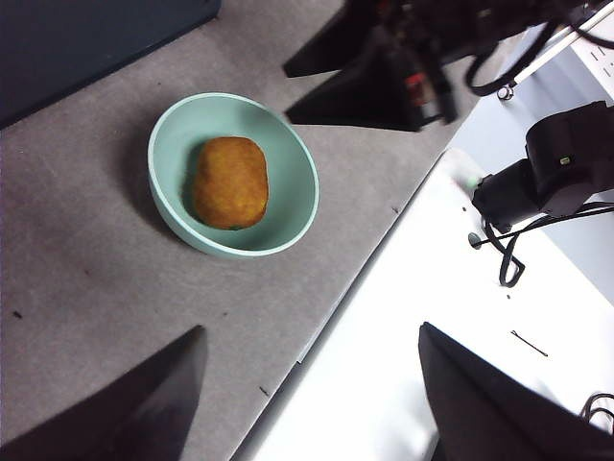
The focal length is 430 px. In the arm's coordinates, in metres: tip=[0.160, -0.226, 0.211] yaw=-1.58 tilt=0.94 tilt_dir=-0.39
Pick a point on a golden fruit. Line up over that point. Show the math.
Golden fruit: pixel (231, 181)
Spot straight below the gripper: (178, 406)
Gap right in the image ≈ 0.006 m
Gap up in the image ≈ 0.141 m
Image right, in the arm's axes = (cos(yaw), sin(yaw)) = (cos(-1.58), sin(-1.58)) = (-0.009, -1.000)
Image up, in the arm's axes = (-sin(yaw), cos(yaw)) = (1.000, -0.009)
Move = gap right · image right + gap up · image up = 0.006 · (-0.009, -1.000) + 0.141 · (1.000, -0.009) = (0.141, -0.007) m
New position = tip + move = (0.160, -0.226) + (0.141, -0.007) = (0.301, -0.233) m
Length of the move = √(0.141² + (-0.007)²) = 0.141 m
Lined up to begin with (within 0.02 m)? 0.141 ≥ 0.02, so no
